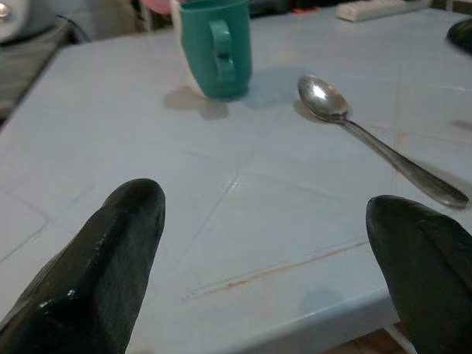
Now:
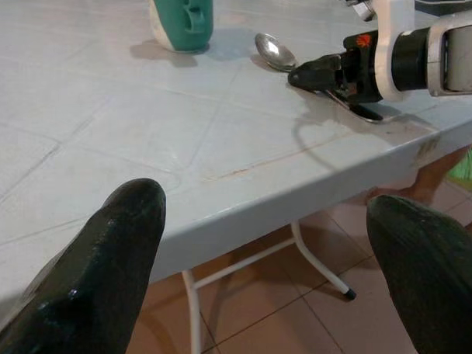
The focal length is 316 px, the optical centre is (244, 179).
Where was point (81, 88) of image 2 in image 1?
[99, 146]
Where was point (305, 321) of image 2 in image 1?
out of view
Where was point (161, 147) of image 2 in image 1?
hidden
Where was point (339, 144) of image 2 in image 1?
hidden
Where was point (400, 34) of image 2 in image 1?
moved
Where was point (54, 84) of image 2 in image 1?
[76, 141]
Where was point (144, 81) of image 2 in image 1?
[164, 137]
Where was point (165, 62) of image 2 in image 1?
[194, 113]
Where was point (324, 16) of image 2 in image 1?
[395, 45]
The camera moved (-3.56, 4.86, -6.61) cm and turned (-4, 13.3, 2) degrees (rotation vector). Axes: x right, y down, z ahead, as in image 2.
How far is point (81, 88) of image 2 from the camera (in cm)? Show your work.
Match in image 1: (99, 146)
Lens distortion: small
Without the rotation = (99, 146) rotated by (4, -13.3, -2) degrees = (-6, 124)
Disparity in x = -6 - 81 = -87 px
Pixels from centre = -6 - 244 = -250 px
Depth = (focal length * move right - pixels from centre * move ahead) / disparity = (316 * (-3.56) - (-250) * (-6.61)) / (-87) = (-1124.96 - 1652.5) / (-87) = -2777.46 / (-87) = 31.9 cm
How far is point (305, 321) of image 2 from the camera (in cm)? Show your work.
Match in image 1: out of view, so can't triangulate
Estimated depth: about 85.8 cm
